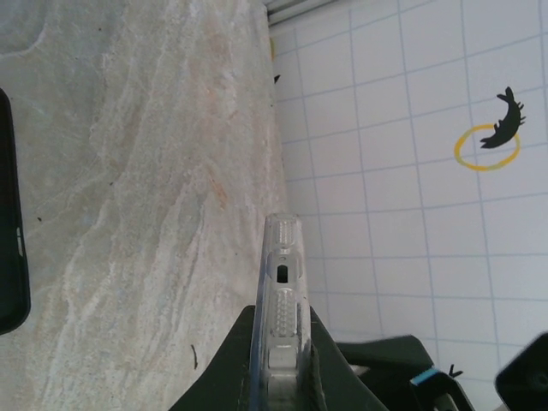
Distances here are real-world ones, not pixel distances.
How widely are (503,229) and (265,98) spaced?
0.400 meters

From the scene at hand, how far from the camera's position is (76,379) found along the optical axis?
9.28 inches

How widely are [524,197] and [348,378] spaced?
0.531 meters

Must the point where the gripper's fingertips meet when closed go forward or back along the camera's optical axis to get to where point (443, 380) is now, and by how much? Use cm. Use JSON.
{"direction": "forward", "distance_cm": 8.7}

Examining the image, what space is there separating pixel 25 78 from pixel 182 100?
6.00 inches

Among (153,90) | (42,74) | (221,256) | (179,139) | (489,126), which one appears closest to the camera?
(42,74)

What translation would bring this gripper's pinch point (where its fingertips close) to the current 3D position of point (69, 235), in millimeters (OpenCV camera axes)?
(-148, -13, 145)

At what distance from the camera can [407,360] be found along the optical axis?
0.171 m

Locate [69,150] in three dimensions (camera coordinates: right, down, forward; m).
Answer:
(-0.150, -0.042, 0.246)

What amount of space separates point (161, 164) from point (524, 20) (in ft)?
1.660

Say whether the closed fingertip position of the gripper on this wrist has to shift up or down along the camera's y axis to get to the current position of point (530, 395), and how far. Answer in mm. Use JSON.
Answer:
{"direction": "down", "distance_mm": 51}

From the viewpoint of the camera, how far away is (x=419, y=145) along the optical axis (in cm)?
52.0

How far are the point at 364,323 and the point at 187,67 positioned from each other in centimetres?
49.1

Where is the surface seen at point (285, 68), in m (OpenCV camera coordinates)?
(0.023, -0.253, 0.613)

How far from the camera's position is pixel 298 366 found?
6.7cm

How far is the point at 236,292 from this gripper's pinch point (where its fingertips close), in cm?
32.7

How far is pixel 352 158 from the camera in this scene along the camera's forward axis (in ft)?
1.876

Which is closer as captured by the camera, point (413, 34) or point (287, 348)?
point (287, 348)

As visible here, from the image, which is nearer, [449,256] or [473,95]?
[473,95]

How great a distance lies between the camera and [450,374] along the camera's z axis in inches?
20.81

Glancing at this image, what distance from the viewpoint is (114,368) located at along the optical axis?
10.30 inches

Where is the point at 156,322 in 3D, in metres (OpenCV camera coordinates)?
(-0.105, 0.104, 0.301)

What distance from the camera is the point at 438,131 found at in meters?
0.506

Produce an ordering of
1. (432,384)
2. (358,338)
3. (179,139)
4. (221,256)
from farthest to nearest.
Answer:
(358,338), (221,256), (179,139), (432,384)

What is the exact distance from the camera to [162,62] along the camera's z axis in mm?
334

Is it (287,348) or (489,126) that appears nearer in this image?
(287,348)
